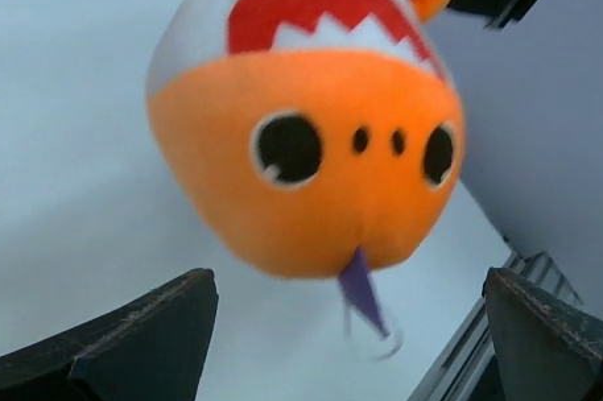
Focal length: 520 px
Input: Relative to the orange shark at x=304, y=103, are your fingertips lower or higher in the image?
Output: lower
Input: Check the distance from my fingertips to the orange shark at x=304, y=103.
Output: 5.3 centimeters
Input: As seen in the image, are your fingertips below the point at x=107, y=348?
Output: no
